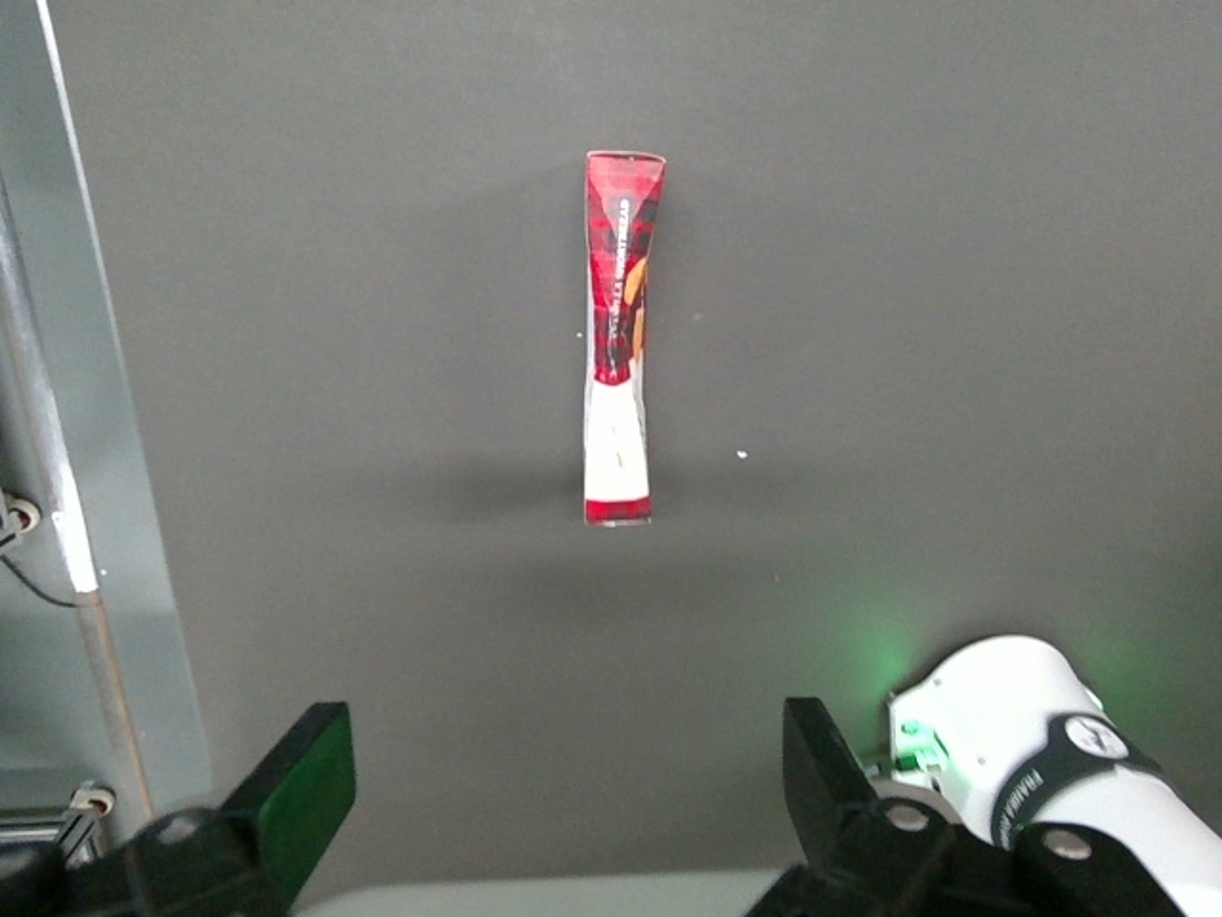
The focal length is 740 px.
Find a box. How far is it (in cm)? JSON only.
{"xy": [621, 342], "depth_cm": 41.4}
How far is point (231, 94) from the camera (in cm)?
44.9
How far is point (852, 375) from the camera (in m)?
0.54
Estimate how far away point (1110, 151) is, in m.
0.50
